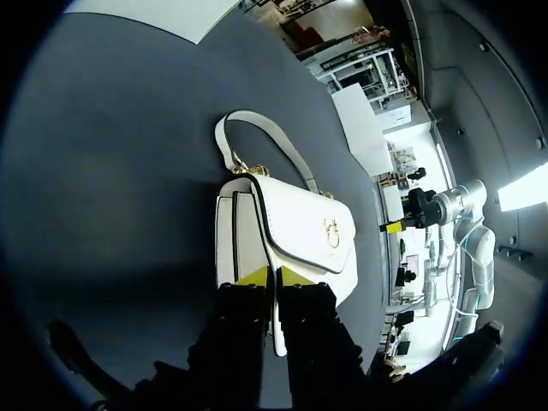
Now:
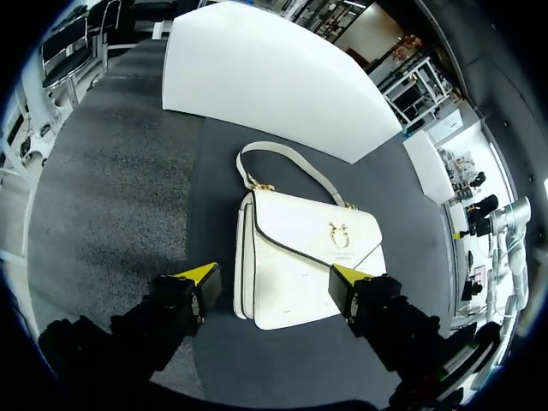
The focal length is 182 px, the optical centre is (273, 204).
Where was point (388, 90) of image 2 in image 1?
[336, 68]
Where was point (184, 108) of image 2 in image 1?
out of view
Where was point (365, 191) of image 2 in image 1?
[211, 82]
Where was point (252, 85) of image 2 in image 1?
out of view
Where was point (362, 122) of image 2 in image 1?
out of view
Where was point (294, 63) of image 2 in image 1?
out of view
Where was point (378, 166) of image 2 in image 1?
[269, 79]
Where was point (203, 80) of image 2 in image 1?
out of view
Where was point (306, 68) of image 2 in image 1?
out of view
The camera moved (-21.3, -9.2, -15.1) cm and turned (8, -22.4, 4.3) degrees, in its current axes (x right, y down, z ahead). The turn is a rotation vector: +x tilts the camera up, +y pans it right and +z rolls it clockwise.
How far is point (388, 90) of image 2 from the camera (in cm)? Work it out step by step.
Match in image 1: (336, 68)
Lens distortion: too large to triangulate
Depth: about 201.9 cm
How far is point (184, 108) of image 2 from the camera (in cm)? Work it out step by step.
Match in image 1: out of view, so can't triangulate
Depth: about 21.0 cm
